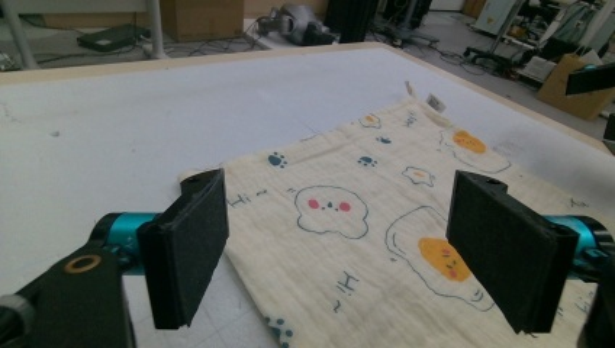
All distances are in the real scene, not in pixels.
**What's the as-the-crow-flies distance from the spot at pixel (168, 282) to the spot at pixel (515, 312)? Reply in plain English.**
The distance is about 7.7 centimetres.

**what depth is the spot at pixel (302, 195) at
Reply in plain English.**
About 23.0 centimetres from the camera.

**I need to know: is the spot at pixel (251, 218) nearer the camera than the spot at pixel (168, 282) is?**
No

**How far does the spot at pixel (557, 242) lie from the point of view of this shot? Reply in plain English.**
Roughly 6.1 centimetres from the viewpoint.

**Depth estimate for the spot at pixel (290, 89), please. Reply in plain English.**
Depth: 36.6 centimetres.

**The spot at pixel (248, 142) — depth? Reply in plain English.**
I'd say 26.8 centimetres.

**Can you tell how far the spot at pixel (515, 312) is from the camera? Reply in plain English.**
It's 7.0 centimetres away.

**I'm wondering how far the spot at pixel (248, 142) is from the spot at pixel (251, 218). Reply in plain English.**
They're about 8.6 centimetres apart.

